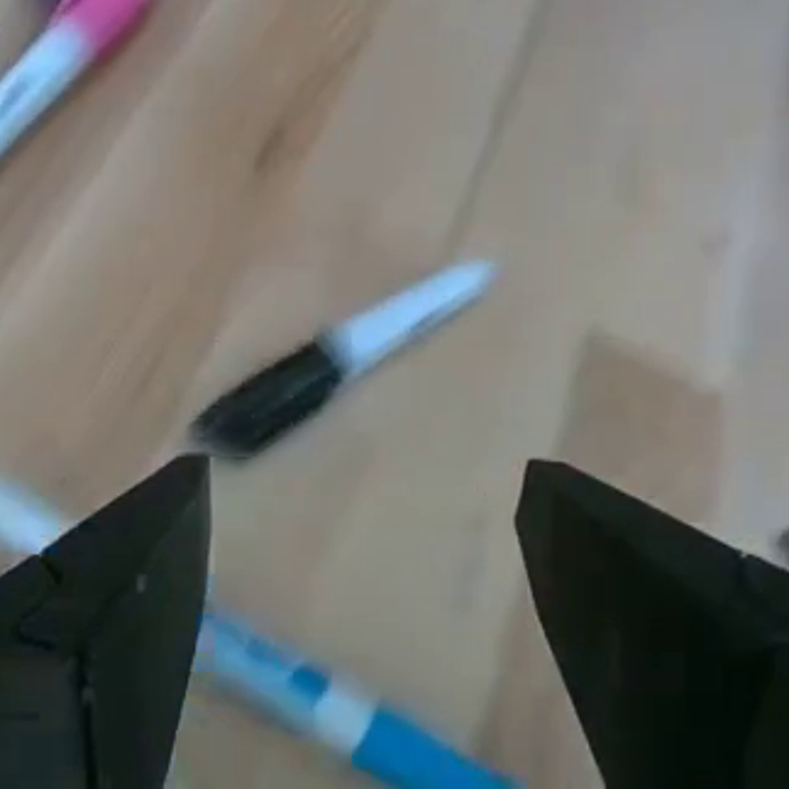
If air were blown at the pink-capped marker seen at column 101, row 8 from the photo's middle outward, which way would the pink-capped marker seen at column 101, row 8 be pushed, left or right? left
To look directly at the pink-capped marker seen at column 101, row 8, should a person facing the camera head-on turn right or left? right
